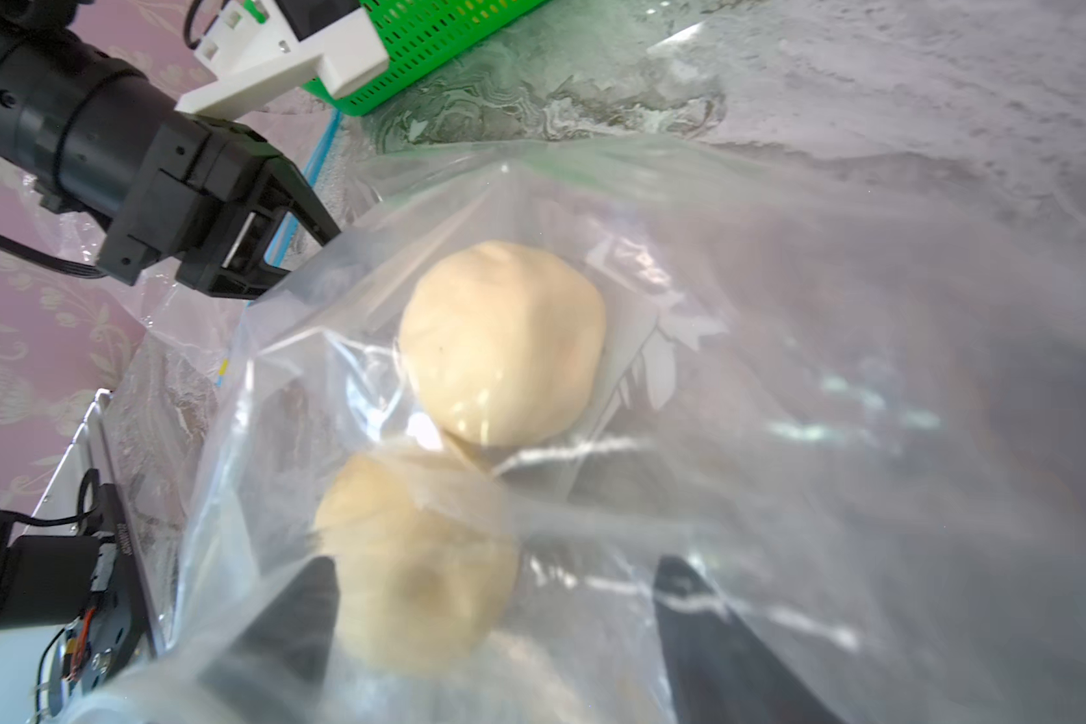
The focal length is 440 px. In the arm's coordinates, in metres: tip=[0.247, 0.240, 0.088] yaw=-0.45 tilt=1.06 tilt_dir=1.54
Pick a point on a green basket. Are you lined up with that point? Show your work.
Green basket: at (441, 19)
Where the gripper would land if lowered straight down: (626, 579)
Offset right in the picture ≈ -0.070 m
Offset up in the picture ≈ 0.311 m
Picture right, in the arm's axes = (cos(yaw), sin(yaw)) = (cos(-0.45), sin(-0.45)) = (0.900, -0.435)
Picture up, in the arm's axes = (-sin(yaw), cos(yaw)) = (0.435, 0.900)
Move = offset right × picture right + offset up × picture up = -0.070 × (0.900, -0.435) + 0.311 × (0.435, 0.900) = (0.072, 0.310) m
Target = tip + move = (0.247, 0.240) + (0.072, 0.310) = (0.319, 0.550) m
Distance to move = √(0.072² + 0.310²) = 0.318 m
Lined up (within 0.02 m)? 0.318 ≥ 0.02, so no
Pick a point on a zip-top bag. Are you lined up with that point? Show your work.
Zip-top bag: at (745, 290)
Where the gripper would land if lowered straight down: (626, 579)
Offset right in the picture ≈ 0.057 m
Offset up in the picture ≈ 0.089 m
Picture right, in the arm's axes = (cos(yaw), sin(yaw)) = (cos(-0.45), sin(-0.45)) = (0.900, -0.435)
Picture up, in the arm's axes = (-sin(yaw), cos(yaw)) = (0.435, 0.900)
Move = offset right × picture right + offset up × picture up = 0.057 × (0.900, -0.435) + 0.089 × (0.435, 0.900) = (0.090, 0.055) m
Target = tip + move = (0.247, 0.240) + (0.090, 0.055) = (0.337, 0.295) m
Distance to move = √(0.090² + 0.055²) = 0.105 m
Lined up (within 0.02 m)? 0.105 ≥ 0.02, so no
